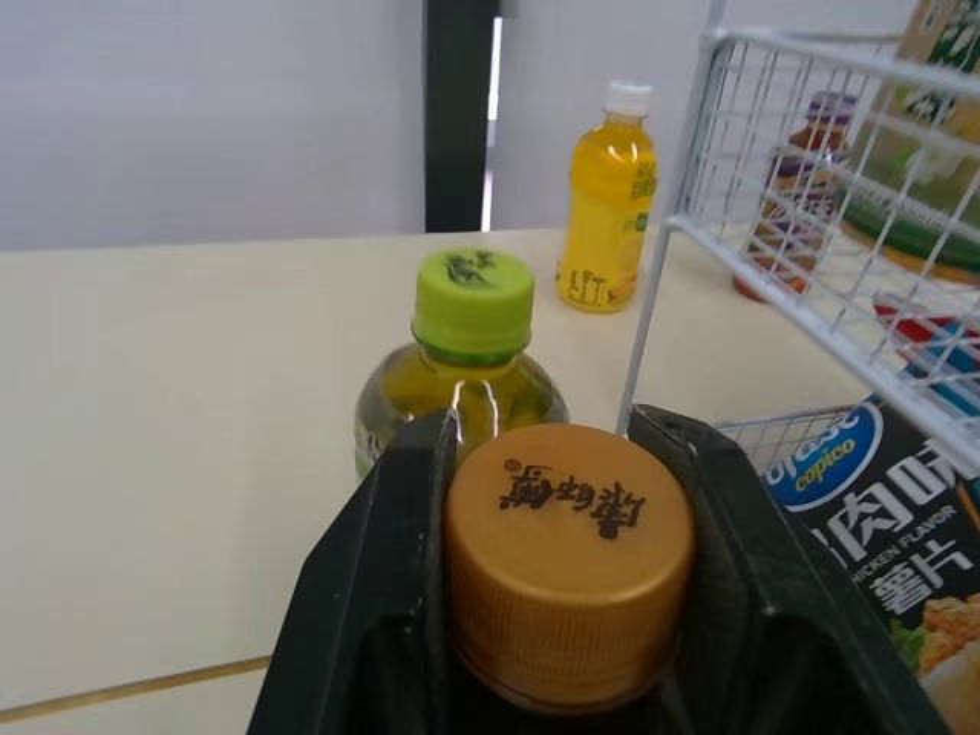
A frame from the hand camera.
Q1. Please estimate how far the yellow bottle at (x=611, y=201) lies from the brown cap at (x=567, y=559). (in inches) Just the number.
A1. 15.1

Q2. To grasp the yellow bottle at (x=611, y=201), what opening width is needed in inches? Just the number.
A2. 2.3

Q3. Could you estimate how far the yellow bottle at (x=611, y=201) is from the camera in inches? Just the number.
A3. 16.4

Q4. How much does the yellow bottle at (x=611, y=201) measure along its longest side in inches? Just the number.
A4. 6.2

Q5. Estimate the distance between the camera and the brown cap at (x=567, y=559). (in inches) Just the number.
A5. 2.6

